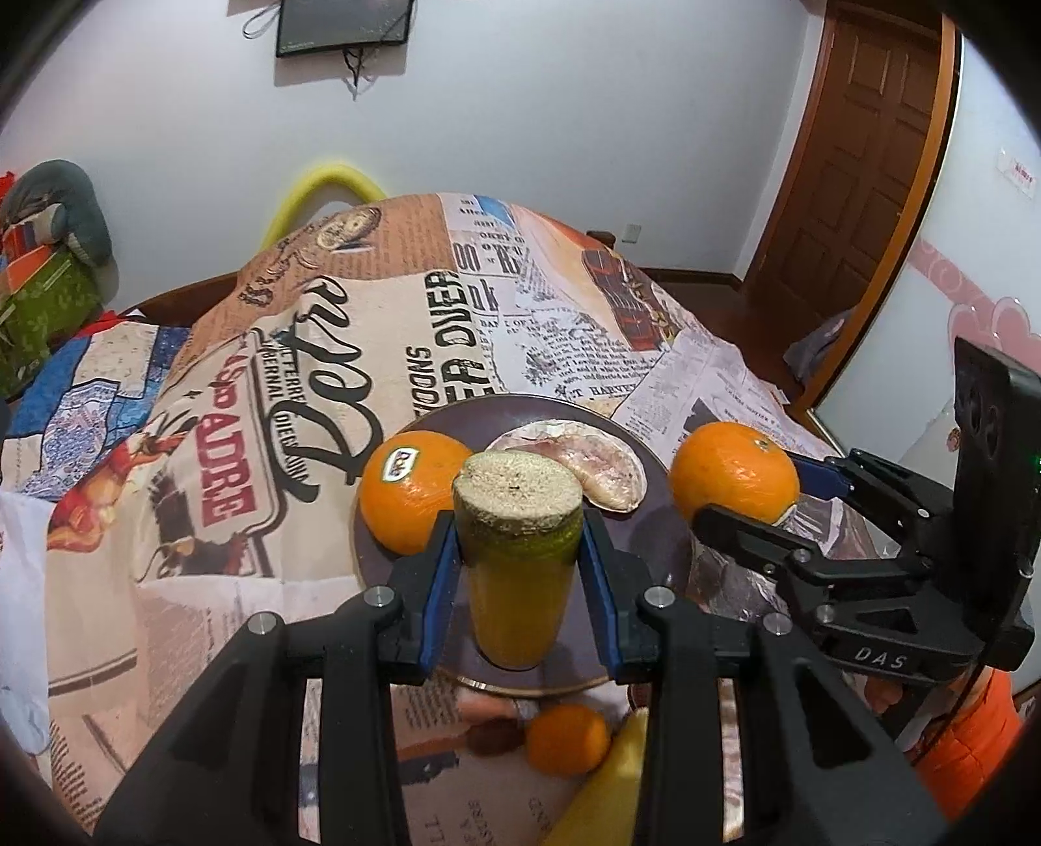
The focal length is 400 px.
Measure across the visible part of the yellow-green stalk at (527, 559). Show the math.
Actual span: about 3.1 cm
Opposite edges: (464, 562), (576, 557)
Span in the image = sqrt((576 - 464)^2 + (562 - 557)^2) = 112 px
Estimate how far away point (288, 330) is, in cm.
31.1
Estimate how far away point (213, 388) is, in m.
0.286
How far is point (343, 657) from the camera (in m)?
0.057
